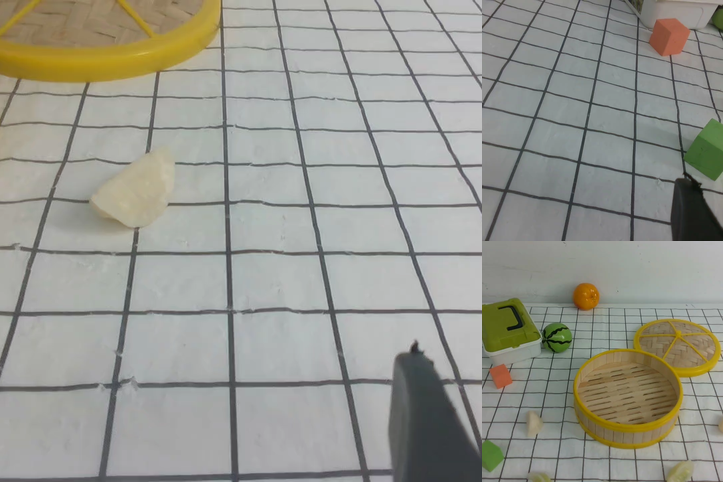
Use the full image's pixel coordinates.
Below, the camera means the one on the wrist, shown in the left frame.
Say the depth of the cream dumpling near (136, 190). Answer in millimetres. The cream dumpling near (136, 190) sits about 321 mm away.
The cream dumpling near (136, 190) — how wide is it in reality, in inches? Something like 1.2 in.
